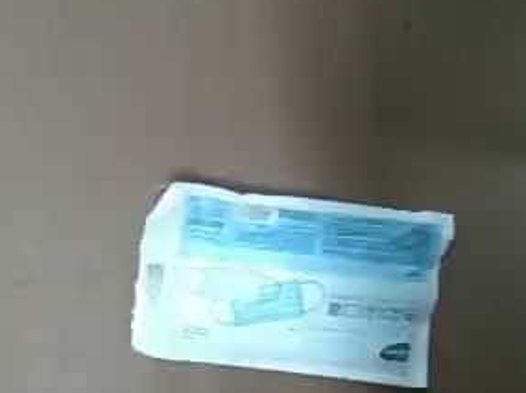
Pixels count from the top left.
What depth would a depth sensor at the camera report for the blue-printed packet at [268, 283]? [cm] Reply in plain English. Roughly 57.1 cm.
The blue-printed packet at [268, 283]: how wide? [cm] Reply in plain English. Around 14.1 cm, I'd say.
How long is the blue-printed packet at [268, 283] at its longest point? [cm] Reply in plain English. Maybe 24.1 cm.
